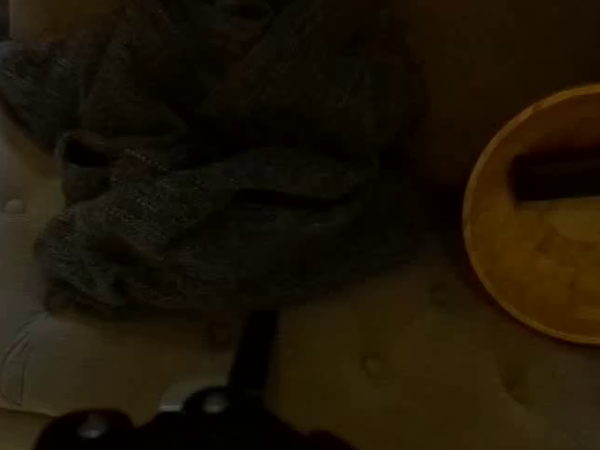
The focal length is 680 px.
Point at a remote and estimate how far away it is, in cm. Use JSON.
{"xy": [589, 173], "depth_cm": 75.2}
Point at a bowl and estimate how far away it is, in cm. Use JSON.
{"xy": [595, 272], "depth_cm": 80.9}
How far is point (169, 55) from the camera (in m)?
0.598
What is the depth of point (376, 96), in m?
0.634
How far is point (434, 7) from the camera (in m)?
0.708
